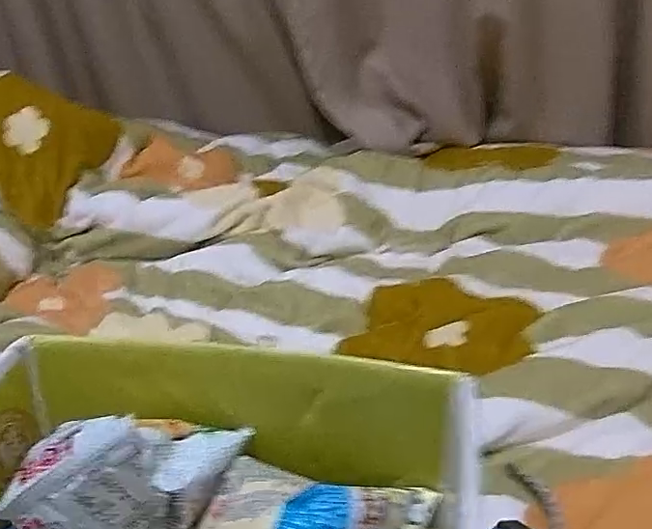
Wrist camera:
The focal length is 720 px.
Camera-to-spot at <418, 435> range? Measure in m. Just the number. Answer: 0.35
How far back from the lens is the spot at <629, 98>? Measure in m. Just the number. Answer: 1.31
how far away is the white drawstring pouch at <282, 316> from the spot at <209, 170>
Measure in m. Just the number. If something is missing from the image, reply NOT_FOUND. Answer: NOT_FOUND
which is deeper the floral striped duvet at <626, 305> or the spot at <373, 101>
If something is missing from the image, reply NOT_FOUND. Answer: spot at <373, 101>
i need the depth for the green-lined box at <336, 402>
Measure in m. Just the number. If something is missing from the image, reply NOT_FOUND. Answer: 0.35
